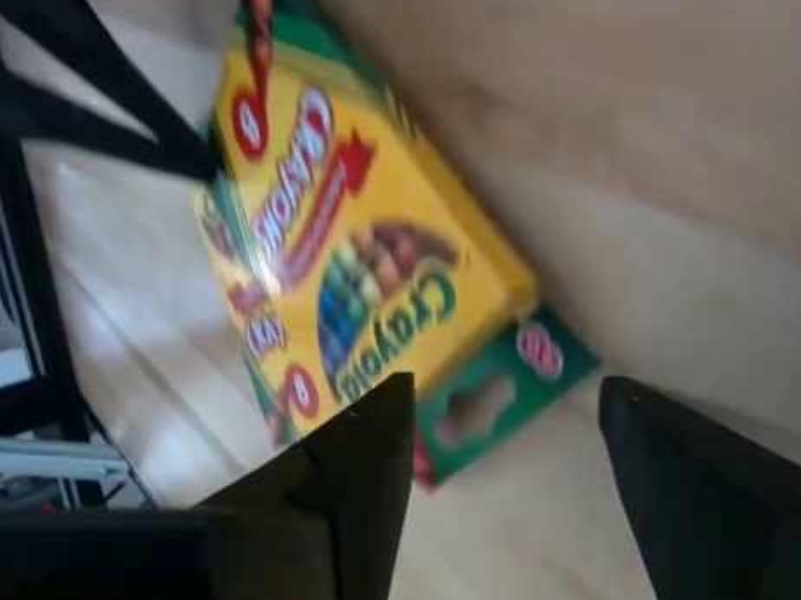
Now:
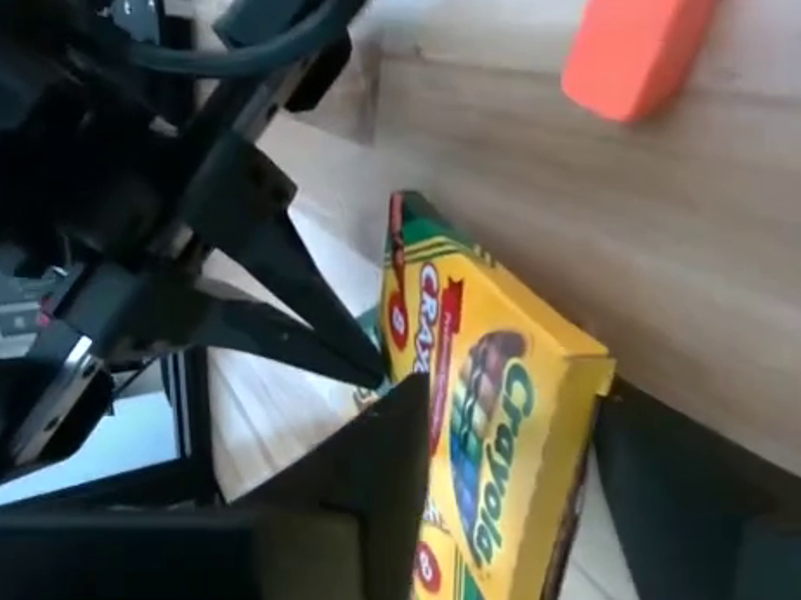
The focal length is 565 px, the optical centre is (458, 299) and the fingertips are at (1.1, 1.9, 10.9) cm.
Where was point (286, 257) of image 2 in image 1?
[70, 15]
